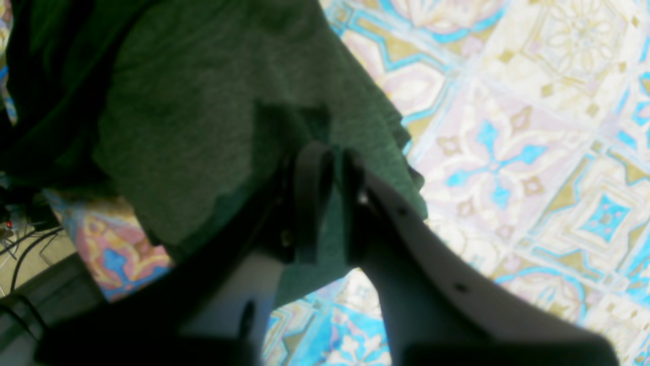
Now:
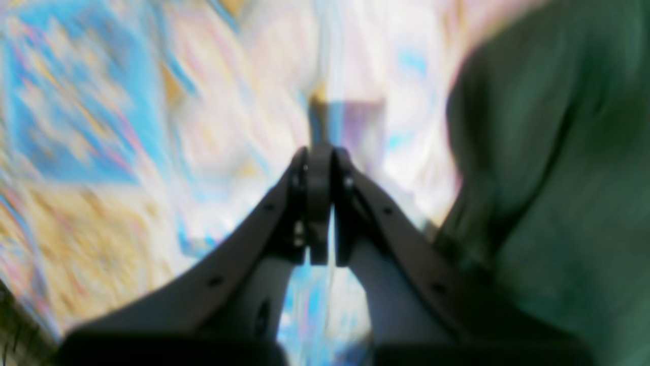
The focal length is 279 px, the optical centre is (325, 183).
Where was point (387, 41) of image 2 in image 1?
[504, 101]
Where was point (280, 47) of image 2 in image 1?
[432, 68]
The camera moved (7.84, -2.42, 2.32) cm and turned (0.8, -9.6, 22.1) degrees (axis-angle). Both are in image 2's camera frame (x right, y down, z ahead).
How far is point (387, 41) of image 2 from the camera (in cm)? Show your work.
In image 1: (504, 101)
Lens distortion: small
Corrected for the turn = (504, 101) rotated by (-0.8, 9.6, -22.1) degrees = (525, 18)
Parallax in x = 525 − 387 = 138 px
Pixels from centre = 525 − 325 = 200 px
Depth = (focal length × move right − pixels from centre × move ahead) / parallax = (279 × 7.84 − 200 × 2.32) / 138 = (2187.36 − 464) / 138 = 1723.36 / 138 = 12.5 cm
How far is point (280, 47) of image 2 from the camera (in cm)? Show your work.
In image 1: (432, 68)
Lens distortion: small
Corrected for the turn = (432, 68) rotated by (-0.8, 9.6, -22.1) degrees = (432, 22)
Parallax in x = 432 − 280 = 152 px
Pixels from centre = 432 − 325 = 107 px
Depth = (focal length × move right − pixels from centre × move ahead) / parallax = (279 × 7.84 − 107 × 2.32) / 152 = (2187.36 − 248.24) / 152 = 1939.12 / 152 = 12.8 cm
